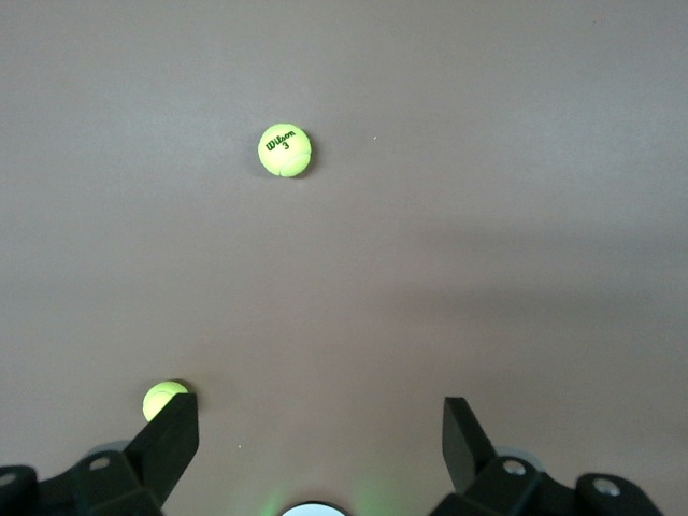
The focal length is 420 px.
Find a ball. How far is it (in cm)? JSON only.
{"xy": [285, 144], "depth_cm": 52.6}
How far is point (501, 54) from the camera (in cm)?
55.5
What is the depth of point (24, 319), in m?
0.636
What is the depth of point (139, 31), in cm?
55.5
